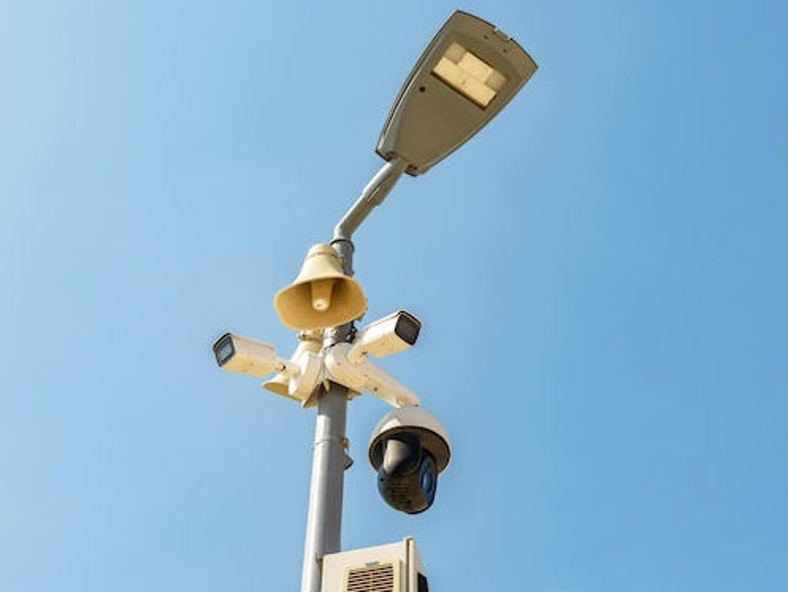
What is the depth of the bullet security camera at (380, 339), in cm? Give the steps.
Opposite edges: (347, 355), (420, 321)
True size ~ 35.0 cm
Size in the image = sqrt((420 - 347)**2 + (355 - 321)**2) = 81 px
Focal length ~ 1150 px
Distance from the camera = focal length * true size / size in the image = 1150 * 35.0 / 81 = 496.9 cm
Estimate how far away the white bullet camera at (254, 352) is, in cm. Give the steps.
Opposite edges: (212, 346), (297, 372)
True size ~ 38.4 cm
Size in the image = sqrt((297 - 212)**2 + (372 - 346)**2) = 89 px
Distance from the camera = focal length * true size / size in the image = 1150 * 38.4 / 89 = 496.2 cm
